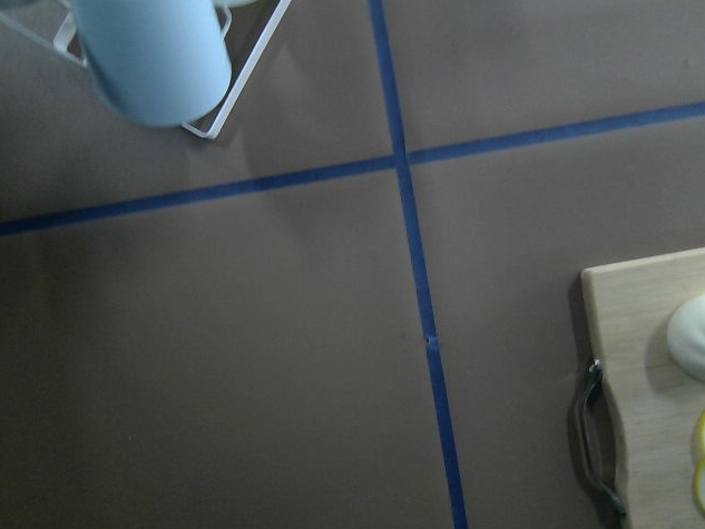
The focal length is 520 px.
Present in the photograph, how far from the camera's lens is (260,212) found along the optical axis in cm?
37.8

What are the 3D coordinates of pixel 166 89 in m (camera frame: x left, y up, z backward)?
(0.095, 0.089, -0.265)

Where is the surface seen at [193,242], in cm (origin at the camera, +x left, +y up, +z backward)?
(11.7, 1.6, -38.1)

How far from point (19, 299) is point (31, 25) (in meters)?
0.20

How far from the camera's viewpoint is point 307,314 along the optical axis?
37.9 centimetres

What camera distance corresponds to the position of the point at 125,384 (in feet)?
1.28

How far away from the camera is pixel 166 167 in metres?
0.38

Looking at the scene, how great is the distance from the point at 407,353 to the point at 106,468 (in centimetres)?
24.5

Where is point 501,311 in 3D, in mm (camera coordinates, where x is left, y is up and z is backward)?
(-107, -34, -372)

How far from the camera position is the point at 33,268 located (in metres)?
0.39

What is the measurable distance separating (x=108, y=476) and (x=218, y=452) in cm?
8.8

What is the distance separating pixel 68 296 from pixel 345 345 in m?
0.21

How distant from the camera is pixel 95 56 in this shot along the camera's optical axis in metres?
0.25

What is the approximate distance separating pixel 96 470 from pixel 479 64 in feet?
1.35

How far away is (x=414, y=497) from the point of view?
382 mm

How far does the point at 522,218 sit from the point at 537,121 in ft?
0.22

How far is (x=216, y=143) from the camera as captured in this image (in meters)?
0.38

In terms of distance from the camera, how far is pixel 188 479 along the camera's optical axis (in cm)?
39.0

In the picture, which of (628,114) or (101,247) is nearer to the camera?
(628,114)
